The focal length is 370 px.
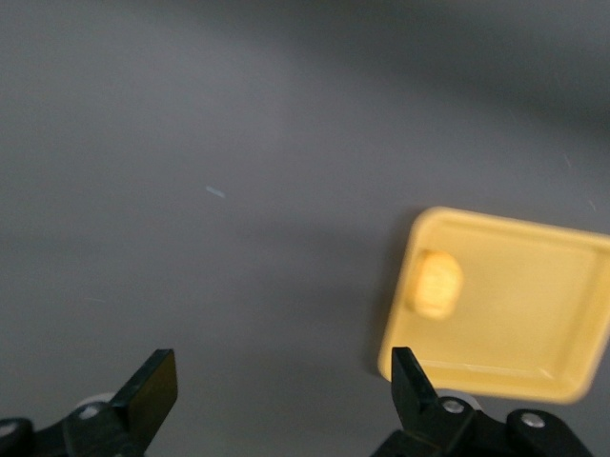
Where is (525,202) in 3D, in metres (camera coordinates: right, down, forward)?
(0.305, -0.042, 0.513)

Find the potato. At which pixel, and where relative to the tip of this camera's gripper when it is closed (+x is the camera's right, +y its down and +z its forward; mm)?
[435,283], offset (178, 5, 322)

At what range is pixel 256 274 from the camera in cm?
50.4

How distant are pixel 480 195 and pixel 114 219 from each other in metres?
0.49

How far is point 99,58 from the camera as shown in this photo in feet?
1.39

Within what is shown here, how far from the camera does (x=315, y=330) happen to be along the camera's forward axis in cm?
53.3

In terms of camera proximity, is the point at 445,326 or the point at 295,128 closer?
the point at 295,128

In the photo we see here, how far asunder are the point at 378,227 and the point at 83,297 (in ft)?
1.34

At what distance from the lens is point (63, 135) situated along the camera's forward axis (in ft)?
1.44

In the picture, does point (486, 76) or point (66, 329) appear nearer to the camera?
point (486, 76)

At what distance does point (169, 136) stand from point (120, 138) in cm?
5.8

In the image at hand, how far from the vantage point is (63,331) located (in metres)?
0.50

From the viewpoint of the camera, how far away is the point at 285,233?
49.4 centimetres

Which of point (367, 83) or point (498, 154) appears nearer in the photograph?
point (367, 83)

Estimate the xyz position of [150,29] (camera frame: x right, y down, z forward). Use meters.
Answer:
(-0.182, -0.235, 0.421)

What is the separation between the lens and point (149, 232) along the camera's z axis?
47.7 centimetres

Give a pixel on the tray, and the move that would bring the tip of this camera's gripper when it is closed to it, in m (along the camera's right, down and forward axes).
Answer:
(535, 306), offset (0.352, 0.048, 0.387)

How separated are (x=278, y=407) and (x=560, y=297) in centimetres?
45.8

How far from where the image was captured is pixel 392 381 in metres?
0.15
